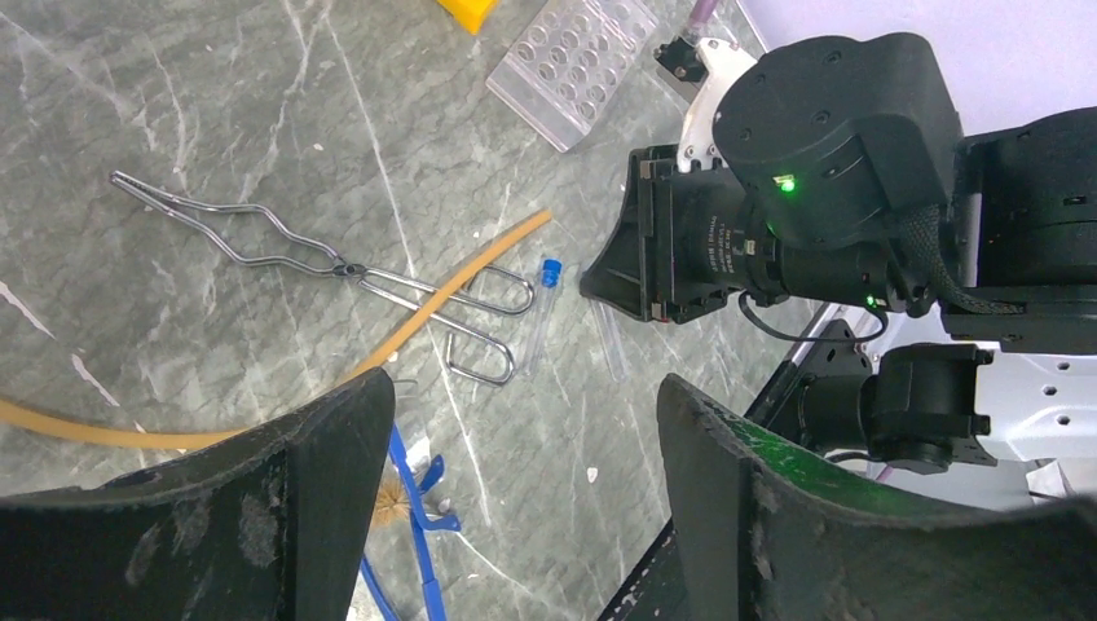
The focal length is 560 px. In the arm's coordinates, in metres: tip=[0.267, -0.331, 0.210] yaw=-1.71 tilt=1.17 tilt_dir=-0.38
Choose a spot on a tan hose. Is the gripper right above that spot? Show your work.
Tan hose: pixel (78, 432)
Spot straight below the gripper: (367, 409)
Error right in the image ≈ -0.129 m
Error up in the image ≈ -0.015 m
Image right, in the arm's axes = (cos(yaw), sin(yaw)) = (cos(-1.71), sin(-1.71)) = (-0.139, -0.990)
Image up, in the arm's axes = (-sin(yaw), cos(yaw)) = (0.990, -0.139)
Move = error right × image right + error up × image up = -0.129 × (-0.139, -0.990) + (-0.015) × (0.990, -0.139) = (0.003, 0.130) m
Target = tip + move = (0.267, -0.331) + (0.003, 0.130) = (0.270, -0.201) m
Length of the move = √(0.003² + 0.130²) = 0.130 m
Lined up (within 0.02 m)? 0.130 ≥ 0.02, so no
